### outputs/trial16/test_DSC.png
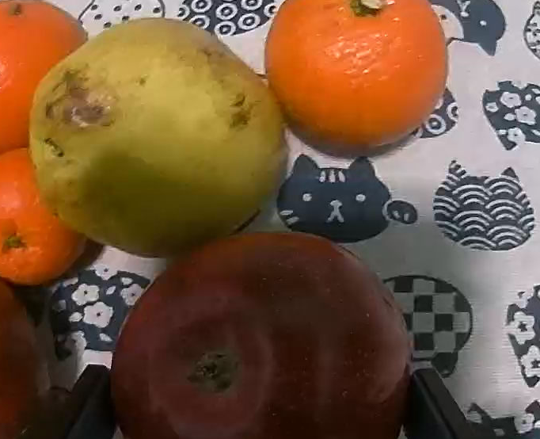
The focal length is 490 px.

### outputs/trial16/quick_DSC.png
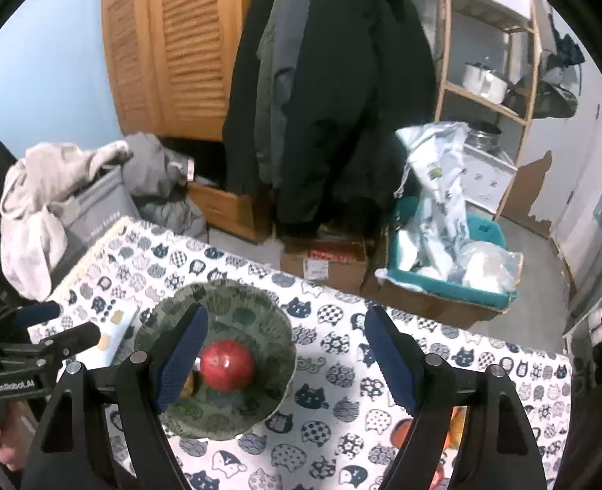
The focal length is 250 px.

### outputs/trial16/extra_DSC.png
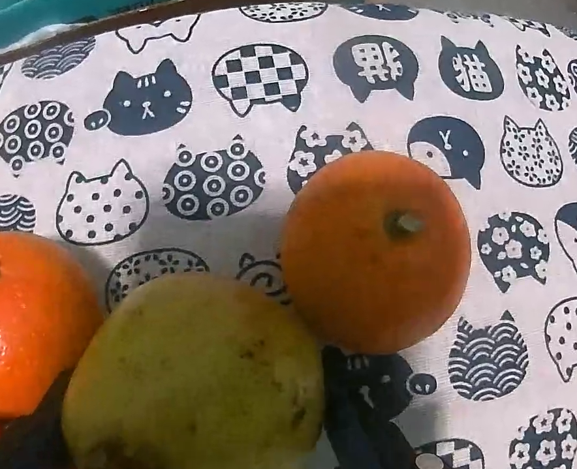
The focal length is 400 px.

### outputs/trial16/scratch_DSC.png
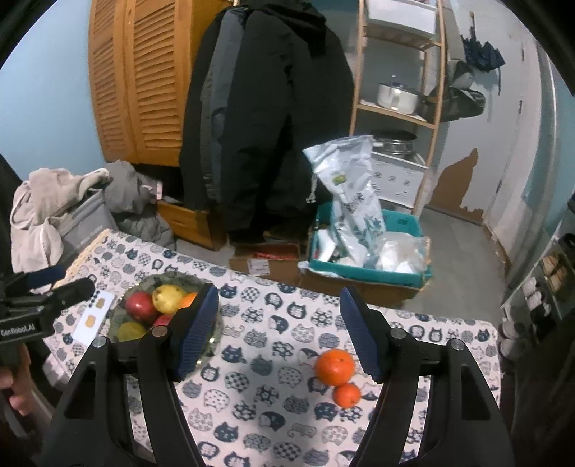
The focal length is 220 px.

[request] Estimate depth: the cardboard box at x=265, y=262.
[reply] 80 cm.
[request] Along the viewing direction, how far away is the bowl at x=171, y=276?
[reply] I'd say 46 cm.
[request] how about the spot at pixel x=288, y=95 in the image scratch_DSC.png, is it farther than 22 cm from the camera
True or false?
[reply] true
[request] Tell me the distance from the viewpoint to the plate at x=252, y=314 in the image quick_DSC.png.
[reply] Close to 38 cm.
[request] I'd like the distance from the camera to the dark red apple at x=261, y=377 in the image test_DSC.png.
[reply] Roughly 8 cm.
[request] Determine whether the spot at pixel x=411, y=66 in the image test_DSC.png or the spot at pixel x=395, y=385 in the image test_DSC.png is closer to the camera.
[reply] The nearer one is the spot at pixel x=395, y=385 in the image test_DSC.png.
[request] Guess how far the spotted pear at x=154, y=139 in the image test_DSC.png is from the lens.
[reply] The depth is 11 cm.
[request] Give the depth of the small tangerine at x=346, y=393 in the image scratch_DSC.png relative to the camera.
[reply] Roughly 26 cm.
